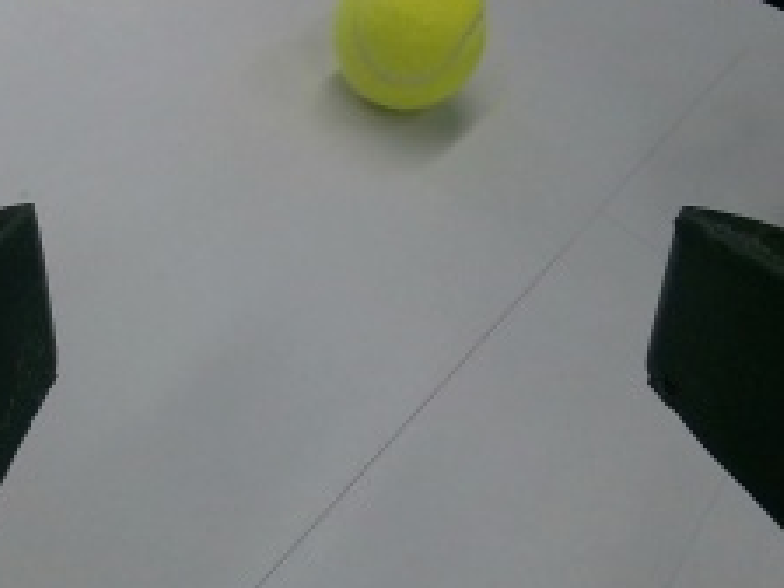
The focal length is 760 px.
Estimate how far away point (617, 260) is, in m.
0.31
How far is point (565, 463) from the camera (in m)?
0.25
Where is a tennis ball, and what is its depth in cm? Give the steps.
Location: (411, 12)
Edges: (337, 29), (484, 29)
Size in the image = 484 - 337 = 147 px
Physical size ≈ 6.1 cm
Depth = focal length · physical size / size in the image = 760 · 6.1 / 147 = 31.5 cm
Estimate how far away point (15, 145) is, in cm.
30.3
